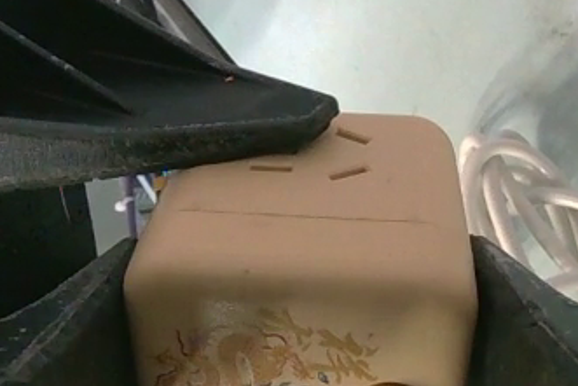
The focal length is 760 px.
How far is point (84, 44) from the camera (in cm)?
16.6
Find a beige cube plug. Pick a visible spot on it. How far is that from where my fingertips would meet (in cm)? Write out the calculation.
Where the fingertips would meet: at (302, 250), depth ≈ 14.9 cm
Beige cube plug: at (302, 271), depth ≈ 11.3 cm
Ahead = object depth − fingertip depth = 11.3 − 14.9 = -3.6 cm
Right of the fingertips ≈ 0.0 cm
Down from the fingertips ≈ -0.1 cm
Total distance = √(ahead² + right² + down²) = √((-3.6)² + 0.0² + (-0.1)²) = 3.6 cm
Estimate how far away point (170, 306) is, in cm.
11.6
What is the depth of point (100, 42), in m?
0.167
